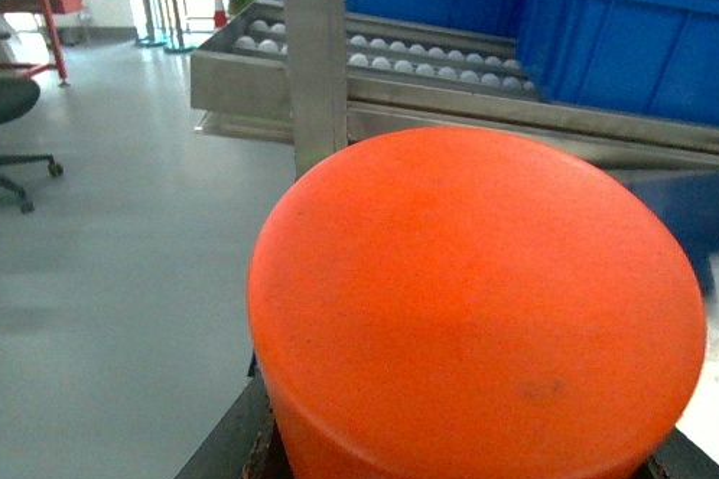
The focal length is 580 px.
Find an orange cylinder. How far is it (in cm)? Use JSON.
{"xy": [471, 349], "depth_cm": 6.0}
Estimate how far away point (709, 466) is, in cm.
7.4
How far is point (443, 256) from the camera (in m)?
0.063
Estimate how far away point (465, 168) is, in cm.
6.9
